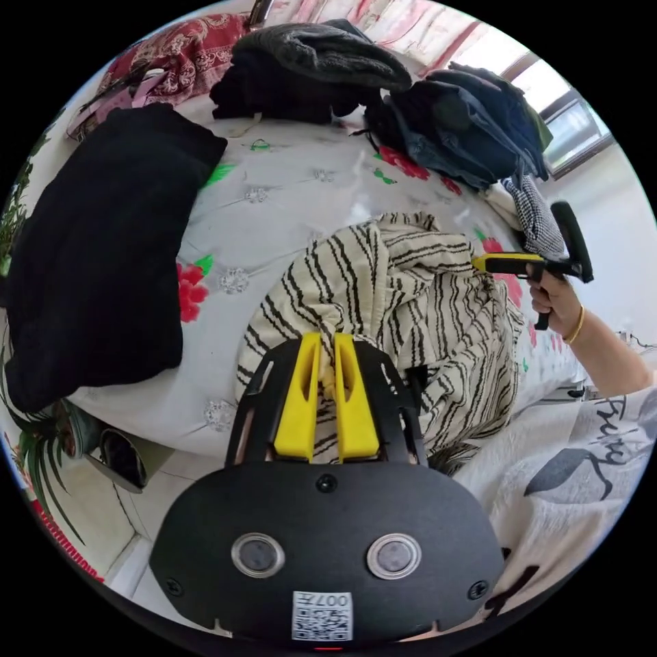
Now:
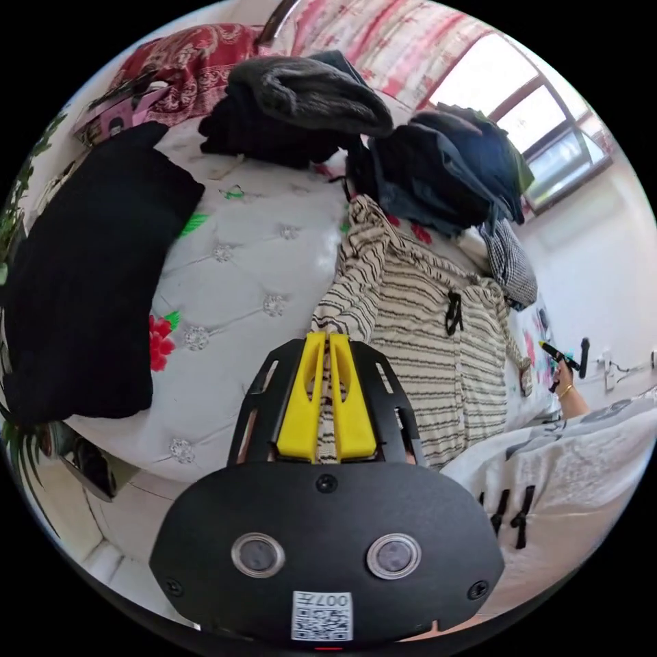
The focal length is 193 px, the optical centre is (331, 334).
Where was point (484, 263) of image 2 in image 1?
[512, 219]
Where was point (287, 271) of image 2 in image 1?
[329, 210]
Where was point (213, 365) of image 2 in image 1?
[256, 307]
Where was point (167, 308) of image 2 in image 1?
[197, 254]
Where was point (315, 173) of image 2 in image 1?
[338, 127]
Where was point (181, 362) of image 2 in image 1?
[216, 308]
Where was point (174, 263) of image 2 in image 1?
[201, 210]
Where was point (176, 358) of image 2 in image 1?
[211, 305]
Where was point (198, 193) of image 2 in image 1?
[221, 146]
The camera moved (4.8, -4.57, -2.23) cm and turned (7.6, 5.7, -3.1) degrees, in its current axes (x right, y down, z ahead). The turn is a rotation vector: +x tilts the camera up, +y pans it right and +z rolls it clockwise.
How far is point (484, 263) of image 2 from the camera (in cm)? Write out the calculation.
In image 1: (512, 219)
Lens distortion: too large to triangulate
Depth by eye ≈ 54.7 cm
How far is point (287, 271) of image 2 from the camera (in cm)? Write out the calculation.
In image 1: (329, 210)
Lens distortion: too large to triangulate
Depth by eye ≈ 28.5 cm
